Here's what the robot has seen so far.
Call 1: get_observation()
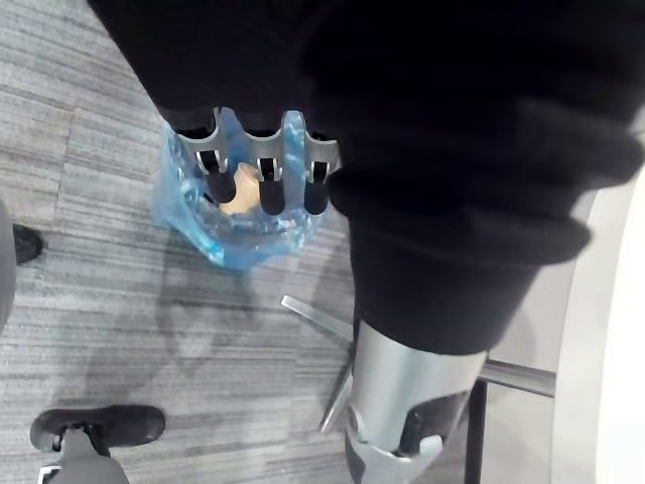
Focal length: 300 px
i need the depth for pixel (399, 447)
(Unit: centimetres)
The estimated depth of pixel (399, 447) from the camera is 8.9 cm.
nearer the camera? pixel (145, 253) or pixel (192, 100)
Of pixel (145, 253) and pixel (192, 100), nearest the camera position is pixel (192, 100).
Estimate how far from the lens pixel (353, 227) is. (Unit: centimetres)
From the viewpoint of this photo, pixel (353, 227) is 7.1 cm away.
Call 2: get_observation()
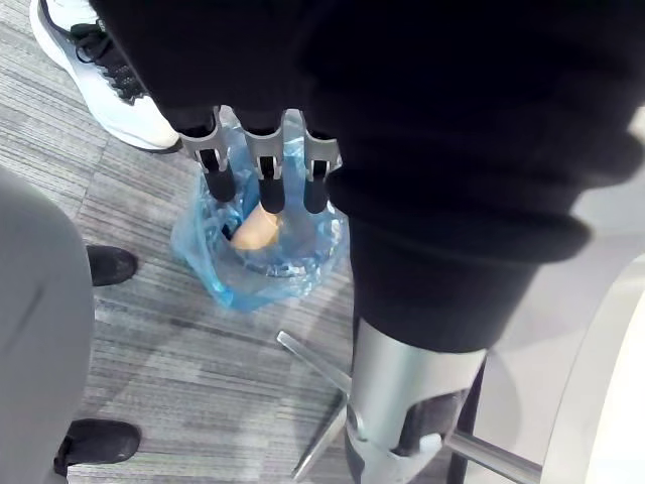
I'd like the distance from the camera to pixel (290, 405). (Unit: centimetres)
Pixel (290, 405) sits 67.7 cm from the camera.
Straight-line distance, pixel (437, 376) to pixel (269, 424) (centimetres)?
The distance from pixel (437, 376) to pixel (269, 424) is 68.4 cm.
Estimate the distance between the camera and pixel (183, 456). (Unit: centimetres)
Pixel (183, 456) lies at roughly 56.7 cm from the camera.
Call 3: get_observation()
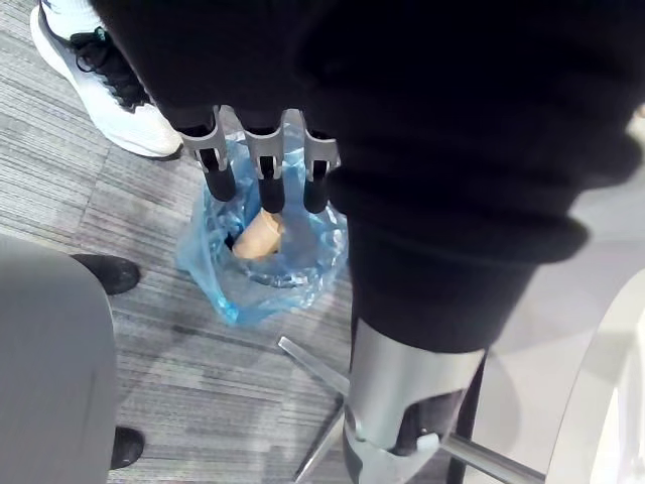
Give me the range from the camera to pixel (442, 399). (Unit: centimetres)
The distance between the lens and pixel (442, 399) is 8.3 cm.
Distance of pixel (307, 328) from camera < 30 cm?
No.
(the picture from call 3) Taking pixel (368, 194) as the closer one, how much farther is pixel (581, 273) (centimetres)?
The depth offset of pixel (581, 273) relative to pixel (368, 194) is 79.0 cm.
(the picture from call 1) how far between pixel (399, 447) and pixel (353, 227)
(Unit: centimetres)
Pixel (353, 227) lies at a distance from pixel (399, 447) of about 6.7 cm.
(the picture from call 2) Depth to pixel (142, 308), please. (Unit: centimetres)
The range from the camera to pixel (142, 308) is 53.6 cm.
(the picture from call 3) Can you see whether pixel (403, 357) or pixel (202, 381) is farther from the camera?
When pixel (403, 357) and pixel (202, 381) are compared by camera distance, the farther is pixel (202, 381).
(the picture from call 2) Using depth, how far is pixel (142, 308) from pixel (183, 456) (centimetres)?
Pixel (142, 308) and pixel (183, 456) sit about 28.9 cm from each other.
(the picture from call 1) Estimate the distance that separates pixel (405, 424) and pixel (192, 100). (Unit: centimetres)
The vector from pixel (405, 424) to pixel (192, 100) has a length of 10.6 cm.
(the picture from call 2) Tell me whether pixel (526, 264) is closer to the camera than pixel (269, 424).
Yes.
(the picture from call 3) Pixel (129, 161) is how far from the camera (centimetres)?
From where the picture was taken, pixel (129, 161) is about 52.2 cm away.
